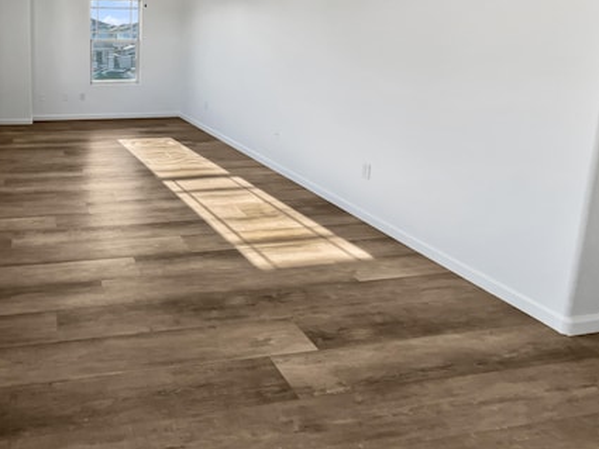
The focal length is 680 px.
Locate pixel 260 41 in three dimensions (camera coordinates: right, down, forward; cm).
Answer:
(-43, -197, 718)

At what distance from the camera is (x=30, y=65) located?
9.62 m

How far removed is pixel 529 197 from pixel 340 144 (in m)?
2.22

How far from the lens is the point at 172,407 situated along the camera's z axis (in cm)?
258

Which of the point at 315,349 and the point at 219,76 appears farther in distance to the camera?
the point at 219,76

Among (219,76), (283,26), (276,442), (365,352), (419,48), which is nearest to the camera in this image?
(276,442)

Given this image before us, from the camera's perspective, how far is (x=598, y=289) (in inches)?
135

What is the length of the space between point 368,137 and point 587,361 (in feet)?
8.01

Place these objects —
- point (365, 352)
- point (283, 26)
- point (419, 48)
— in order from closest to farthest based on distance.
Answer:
1. point (365, 352)
2. point (419, 48)
3. point (283, 26)

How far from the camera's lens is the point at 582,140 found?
320cm

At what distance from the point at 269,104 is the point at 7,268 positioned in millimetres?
3749

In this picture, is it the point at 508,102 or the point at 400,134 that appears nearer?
the point at 508,102

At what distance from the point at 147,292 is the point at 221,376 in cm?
101

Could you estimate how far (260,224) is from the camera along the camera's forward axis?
5.07 m

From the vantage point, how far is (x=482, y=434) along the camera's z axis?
2.54 meters

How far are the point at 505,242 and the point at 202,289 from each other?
168 cm

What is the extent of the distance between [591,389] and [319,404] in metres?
1.16

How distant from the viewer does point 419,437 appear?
8.19 feet

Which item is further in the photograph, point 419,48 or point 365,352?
point 419,48

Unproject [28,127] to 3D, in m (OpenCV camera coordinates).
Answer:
(-3.84, -1.38, 9.40)

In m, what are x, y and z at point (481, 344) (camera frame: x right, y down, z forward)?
(0.85, 0.56, 3.27)

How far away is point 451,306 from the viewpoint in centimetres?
370

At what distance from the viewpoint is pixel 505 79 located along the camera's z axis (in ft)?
12.0
